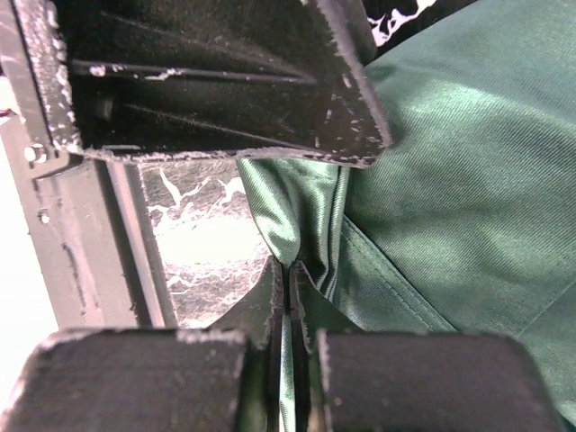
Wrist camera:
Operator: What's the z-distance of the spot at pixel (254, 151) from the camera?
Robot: 3.7 inches
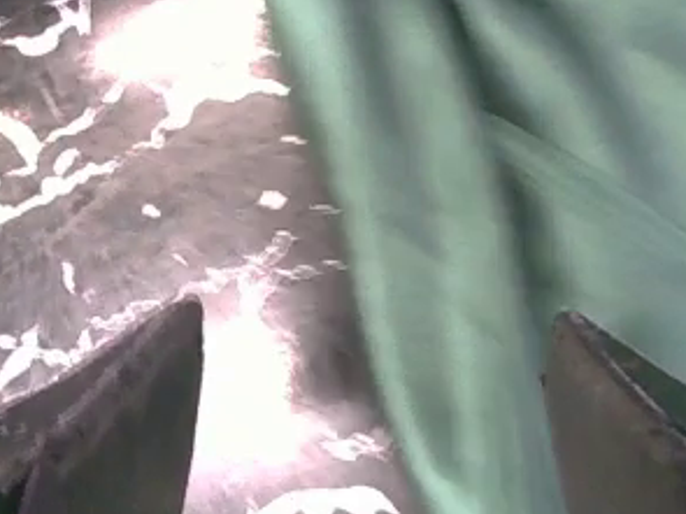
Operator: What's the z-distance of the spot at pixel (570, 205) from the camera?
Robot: 8.4 inches
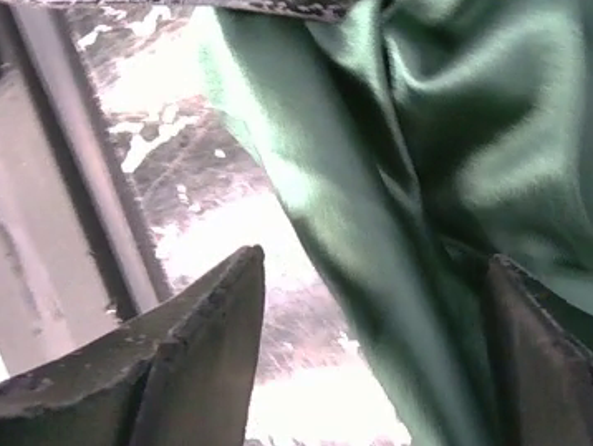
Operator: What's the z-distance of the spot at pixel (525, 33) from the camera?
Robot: 5.2 inches
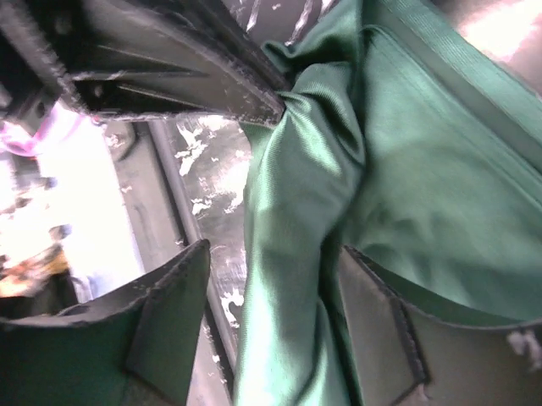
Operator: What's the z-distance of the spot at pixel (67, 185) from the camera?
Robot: 23.1 inches
